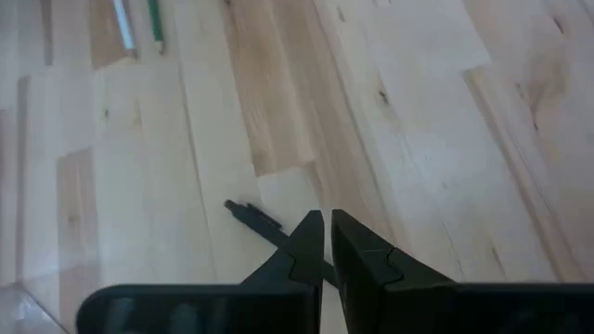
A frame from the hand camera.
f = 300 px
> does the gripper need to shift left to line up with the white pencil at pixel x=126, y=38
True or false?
true
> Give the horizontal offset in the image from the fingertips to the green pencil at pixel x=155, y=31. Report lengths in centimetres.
13.8 centimetres to the left
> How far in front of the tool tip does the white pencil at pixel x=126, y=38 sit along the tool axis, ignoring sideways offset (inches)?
7.8 inches
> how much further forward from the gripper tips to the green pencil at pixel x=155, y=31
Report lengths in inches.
7.7 inches
